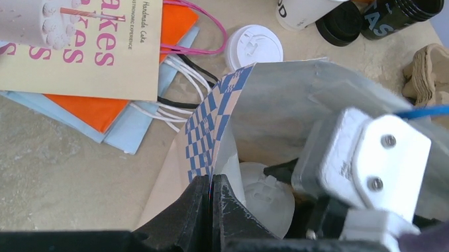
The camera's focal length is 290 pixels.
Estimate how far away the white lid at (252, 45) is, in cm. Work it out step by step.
True size ≈ 8.4 cm
Opposite edges: (225, 51), (279, 40)
Size in the image = √((279 − 225)² + (51 − 40)²) = 55 px
Distance from the camera = focal length × true size / size in the image = 290 × 8.4 / 55 = 44.3 cm
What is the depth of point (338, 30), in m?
0.48
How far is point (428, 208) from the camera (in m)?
0.19
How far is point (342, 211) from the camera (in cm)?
11.2
